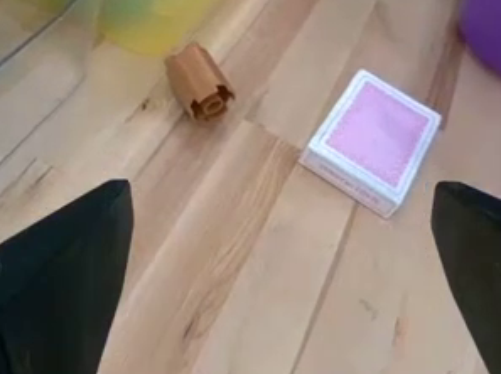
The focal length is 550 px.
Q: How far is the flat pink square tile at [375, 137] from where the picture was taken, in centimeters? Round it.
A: 36 centimeters
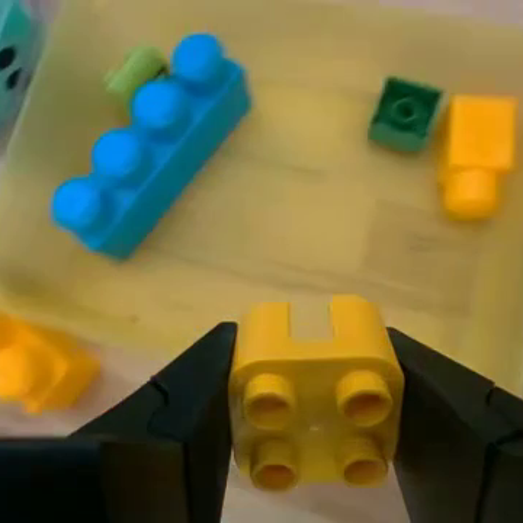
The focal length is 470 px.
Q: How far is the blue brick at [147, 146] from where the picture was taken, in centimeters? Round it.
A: 24 centimeters
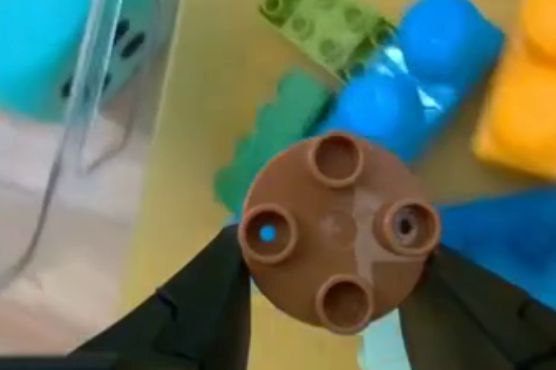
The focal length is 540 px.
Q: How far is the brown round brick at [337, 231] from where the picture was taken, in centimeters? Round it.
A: 9 centimeters
